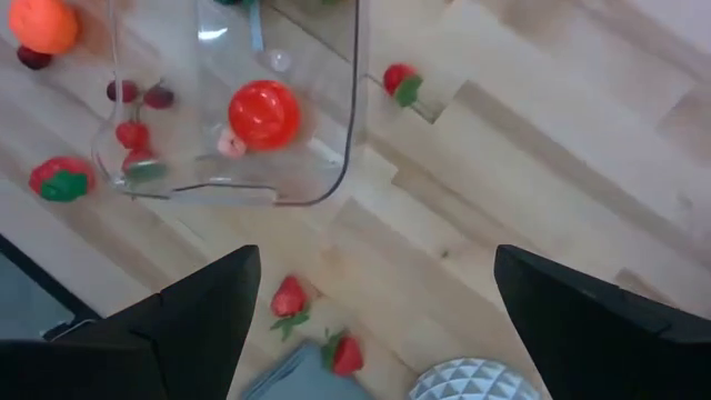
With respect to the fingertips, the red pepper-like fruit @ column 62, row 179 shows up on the left side of the frame.
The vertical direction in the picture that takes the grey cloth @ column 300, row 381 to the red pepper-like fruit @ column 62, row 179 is up.
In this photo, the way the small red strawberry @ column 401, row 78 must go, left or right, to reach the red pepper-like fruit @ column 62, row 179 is left.
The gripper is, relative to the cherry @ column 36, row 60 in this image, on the right.
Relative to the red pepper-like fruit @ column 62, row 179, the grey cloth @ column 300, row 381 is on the right in the image.
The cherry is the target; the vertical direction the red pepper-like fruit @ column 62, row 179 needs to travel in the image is up.
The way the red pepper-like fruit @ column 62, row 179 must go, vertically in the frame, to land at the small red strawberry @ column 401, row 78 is up.
